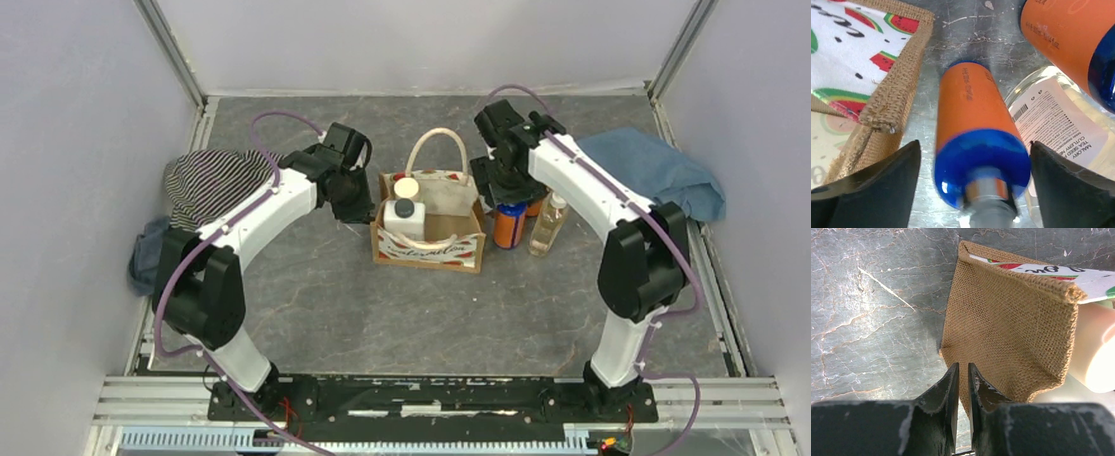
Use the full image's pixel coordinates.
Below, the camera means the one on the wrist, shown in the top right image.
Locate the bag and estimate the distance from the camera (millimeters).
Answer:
(894, 92), 104 millimeters

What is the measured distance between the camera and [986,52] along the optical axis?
0.23m

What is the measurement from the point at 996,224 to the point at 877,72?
0.288 ft

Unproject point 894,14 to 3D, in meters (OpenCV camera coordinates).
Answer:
(-0.058, -0.085, 0.204)

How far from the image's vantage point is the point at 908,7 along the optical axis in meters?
0.20

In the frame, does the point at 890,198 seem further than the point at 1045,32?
No

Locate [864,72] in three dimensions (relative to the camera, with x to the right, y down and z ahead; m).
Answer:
(-0.044, -0.019, 0.108)

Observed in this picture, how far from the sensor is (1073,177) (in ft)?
0.28

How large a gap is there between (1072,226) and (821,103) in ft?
0.82

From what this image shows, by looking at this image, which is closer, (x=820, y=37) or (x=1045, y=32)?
(x=820, y=37)

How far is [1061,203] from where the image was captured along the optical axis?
0.307 ft

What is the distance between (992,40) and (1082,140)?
0.13 meters

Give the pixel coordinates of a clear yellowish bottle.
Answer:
(1067, 134)

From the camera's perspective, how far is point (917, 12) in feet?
0.68

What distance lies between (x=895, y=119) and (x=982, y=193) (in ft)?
0.17

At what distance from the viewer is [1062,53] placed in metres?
0.14

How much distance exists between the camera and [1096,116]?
15.6 centimetres

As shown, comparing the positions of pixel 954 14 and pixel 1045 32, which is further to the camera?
pixel 954 14

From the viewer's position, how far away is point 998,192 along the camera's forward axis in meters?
0.10
